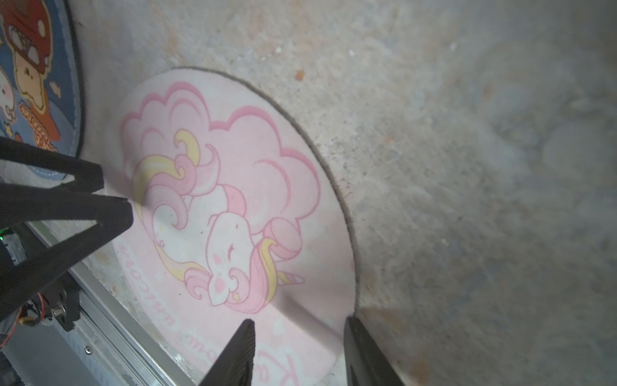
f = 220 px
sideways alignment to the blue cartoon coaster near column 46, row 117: Left: 20.1 cm
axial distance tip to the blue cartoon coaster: 11.5 cm
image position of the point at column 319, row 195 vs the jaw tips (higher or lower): Higher
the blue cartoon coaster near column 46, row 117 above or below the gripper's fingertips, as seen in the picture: Above
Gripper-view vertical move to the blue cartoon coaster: Up
